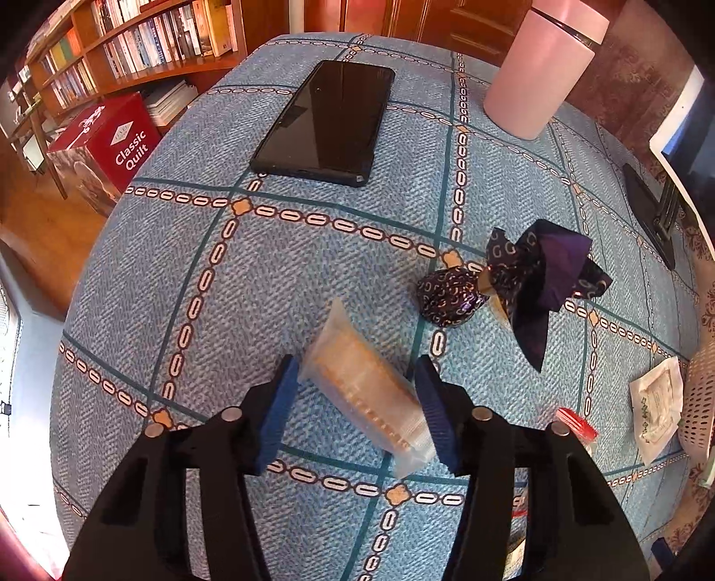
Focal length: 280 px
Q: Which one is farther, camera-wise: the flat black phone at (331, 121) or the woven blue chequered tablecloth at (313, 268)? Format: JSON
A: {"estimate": "flat black phone"}
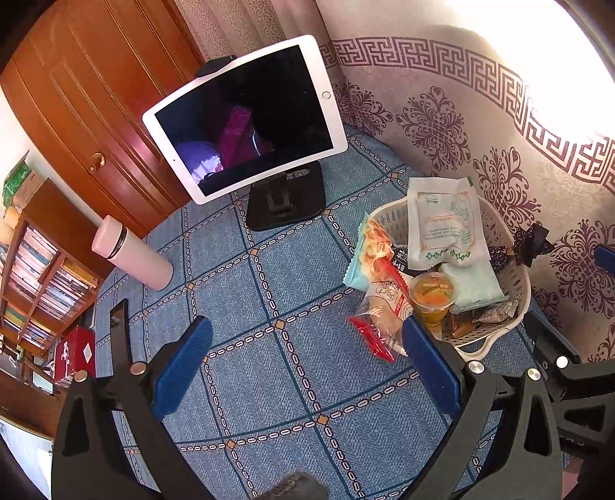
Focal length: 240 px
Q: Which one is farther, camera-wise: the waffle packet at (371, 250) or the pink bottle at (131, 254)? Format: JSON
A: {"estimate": "pink bottle"}
